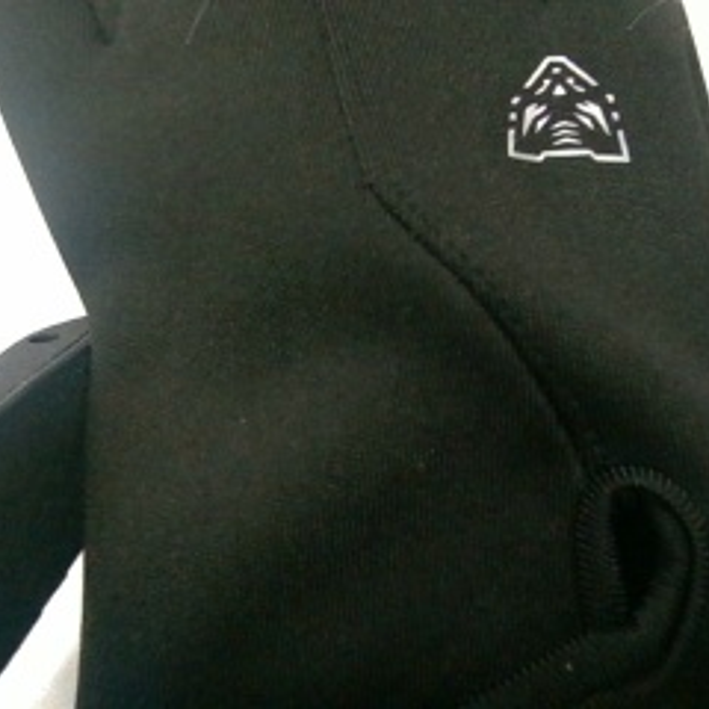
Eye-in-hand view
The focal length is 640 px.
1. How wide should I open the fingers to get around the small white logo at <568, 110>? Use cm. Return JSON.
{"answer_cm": 1.3}
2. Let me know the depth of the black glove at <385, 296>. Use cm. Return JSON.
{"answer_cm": 7.3}
